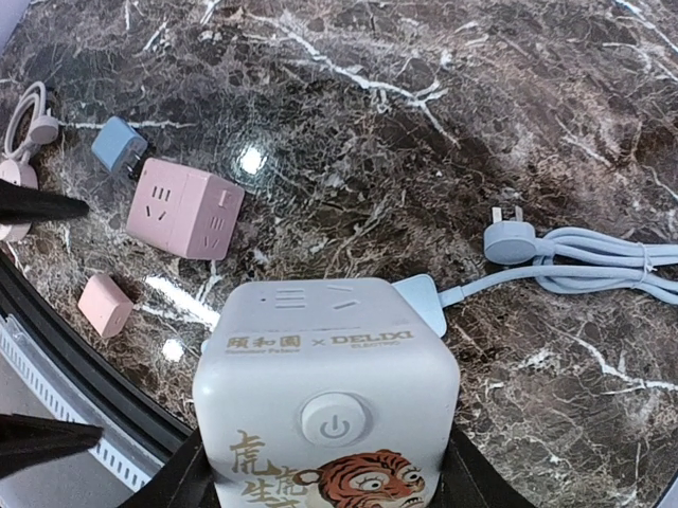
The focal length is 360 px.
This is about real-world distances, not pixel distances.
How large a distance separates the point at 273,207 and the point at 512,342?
0.677ft

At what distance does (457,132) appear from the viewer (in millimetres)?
251

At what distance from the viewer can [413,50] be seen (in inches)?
10.18

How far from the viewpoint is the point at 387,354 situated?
0.070 metres

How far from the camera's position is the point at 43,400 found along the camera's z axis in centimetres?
32.3

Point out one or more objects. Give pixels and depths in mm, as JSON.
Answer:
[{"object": "small blue adapter", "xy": [120, 144], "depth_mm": 277}, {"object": "white cube", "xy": [329, 361], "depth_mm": 68}]

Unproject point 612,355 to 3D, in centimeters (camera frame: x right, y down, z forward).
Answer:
(22.6, 8.0, 22.1)

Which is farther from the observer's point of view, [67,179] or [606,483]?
[67,179]

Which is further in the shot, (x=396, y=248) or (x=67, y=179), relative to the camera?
(x=67, y=179)

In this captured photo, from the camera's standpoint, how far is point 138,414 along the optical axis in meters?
0.295

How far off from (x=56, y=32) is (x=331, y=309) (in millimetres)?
579

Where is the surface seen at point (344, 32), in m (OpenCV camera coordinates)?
(0.013, -0.190, 0.270)

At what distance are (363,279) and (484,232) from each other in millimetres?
168

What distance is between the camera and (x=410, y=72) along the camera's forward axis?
25.9 centimetres

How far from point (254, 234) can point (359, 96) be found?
5.34 inches

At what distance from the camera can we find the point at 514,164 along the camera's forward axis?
9.54 inches

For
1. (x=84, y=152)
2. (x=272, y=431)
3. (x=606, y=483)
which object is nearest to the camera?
(x=272, y=431)

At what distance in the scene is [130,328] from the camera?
0.979 feet
